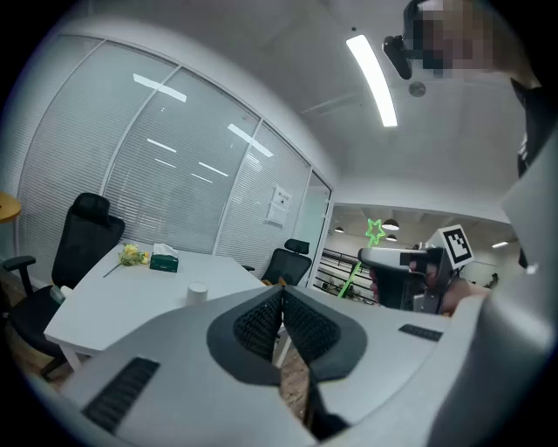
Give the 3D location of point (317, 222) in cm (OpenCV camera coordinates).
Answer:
(72.3, -0.5, 247.8)

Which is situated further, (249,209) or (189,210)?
(249,209)

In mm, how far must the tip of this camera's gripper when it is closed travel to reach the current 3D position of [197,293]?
490

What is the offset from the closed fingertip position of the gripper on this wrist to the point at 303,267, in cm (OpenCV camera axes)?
(25.6, 45.2, 130.4)

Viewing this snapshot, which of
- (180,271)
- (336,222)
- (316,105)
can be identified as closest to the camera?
(180,271)

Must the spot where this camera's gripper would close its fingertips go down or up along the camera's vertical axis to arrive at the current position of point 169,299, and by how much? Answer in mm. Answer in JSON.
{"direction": "down", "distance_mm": 262}

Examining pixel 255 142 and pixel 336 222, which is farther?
pixel 336 222

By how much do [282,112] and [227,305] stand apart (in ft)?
7.04

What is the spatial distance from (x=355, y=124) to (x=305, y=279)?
3.09 metres

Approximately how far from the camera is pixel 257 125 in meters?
1.31

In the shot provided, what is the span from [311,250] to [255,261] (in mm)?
1276

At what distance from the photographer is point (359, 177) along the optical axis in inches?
96.45

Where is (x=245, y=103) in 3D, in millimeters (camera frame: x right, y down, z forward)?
(-386, -1320, 1138)

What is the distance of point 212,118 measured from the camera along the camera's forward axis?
3.209ft

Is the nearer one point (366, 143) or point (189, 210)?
point (189, 210)

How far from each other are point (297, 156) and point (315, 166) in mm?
424

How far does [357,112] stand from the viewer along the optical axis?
1625 millimetres

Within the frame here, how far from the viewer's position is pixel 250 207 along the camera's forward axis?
1425 mm

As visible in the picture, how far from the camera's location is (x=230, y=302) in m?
0.08

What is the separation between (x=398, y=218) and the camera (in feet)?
12.40

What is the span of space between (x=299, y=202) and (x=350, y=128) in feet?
6.01

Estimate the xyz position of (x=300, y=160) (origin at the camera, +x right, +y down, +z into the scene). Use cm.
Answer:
(30.5, -94.7, 187.7)

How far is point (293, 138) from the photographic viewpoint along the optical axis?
1706mm

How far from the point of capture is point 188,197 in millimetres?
991

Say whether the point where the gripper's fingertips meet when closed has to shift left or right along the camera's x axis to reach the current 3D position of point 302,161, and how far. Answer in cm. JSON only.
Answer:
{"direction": "right", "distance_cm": 32.8}

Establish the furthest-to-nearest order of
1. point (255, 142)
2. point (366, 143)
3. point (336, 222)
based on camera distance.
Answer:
point (336, 222)
point (366, 143)
point (255, 142)

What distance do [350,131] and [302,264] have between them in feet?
8.51
